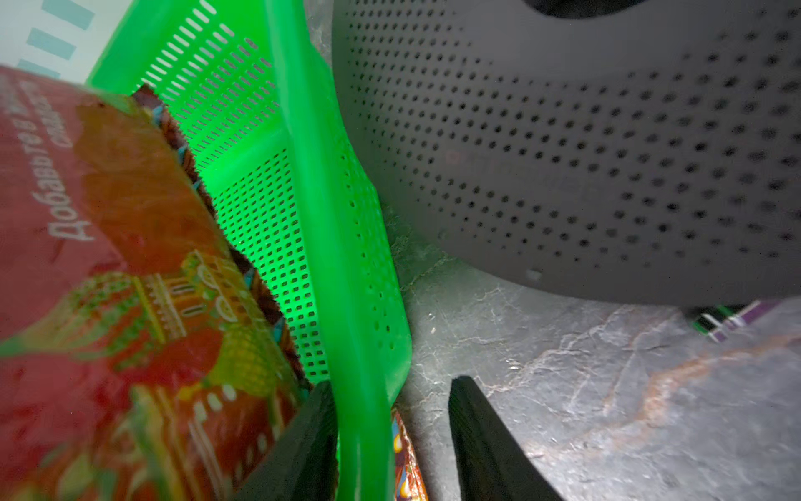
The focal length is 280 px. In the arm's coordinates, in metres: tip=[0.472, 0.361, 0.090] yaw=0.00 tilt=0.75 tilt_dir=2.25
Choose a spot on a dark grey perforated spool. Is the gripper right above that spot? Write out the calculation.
Dark grey perforated spool: pixel (564, 152)
Going straight down, the gripper lands at: (396, 403)
Gap right in the image: about 0.052 m
Gap up in the image: about 0.074 m
Image right, in the arm's axes = (cos(yaw), sin(yaw)) = (cos(0.00), sin(0.00)) = (1.000, 0.000)
Image up, in the arm's axes = (-sin(yaw), cos(yaw)) = (0.000, 1.000)
Move = gap right * image right + gap up * image up = 0.052 * (1.000, 0.000) + 0.074 * (0.000, 1.000) = (0.052, 0.074) m
New position = tip + move = (0.472, 0.361) + (0.052, 0.074) = (0.524, 0.435) m
Length of the move = sqrt(0.052^2 + 0.074^2) = 0.090 m
Lined up (within 0.02 m)? 0.090 >= 0.02, so no
